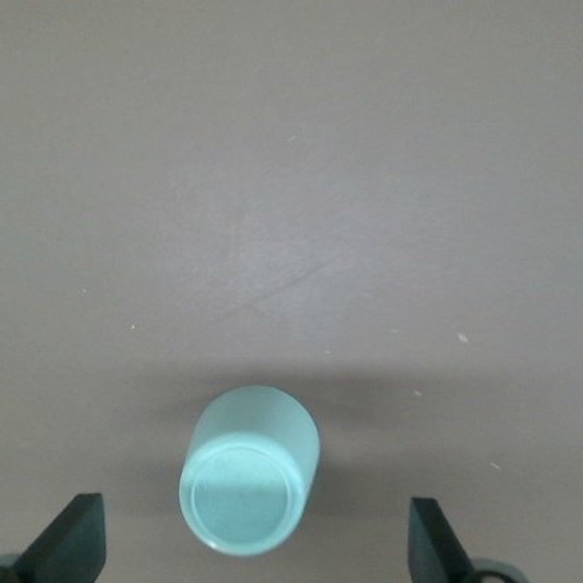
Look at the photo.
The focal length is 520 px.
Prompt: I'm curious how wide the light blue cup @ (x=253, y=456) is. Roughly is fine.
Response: 6 cm

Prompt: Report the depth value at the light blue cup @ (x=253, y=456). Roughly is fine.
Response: 23 cm

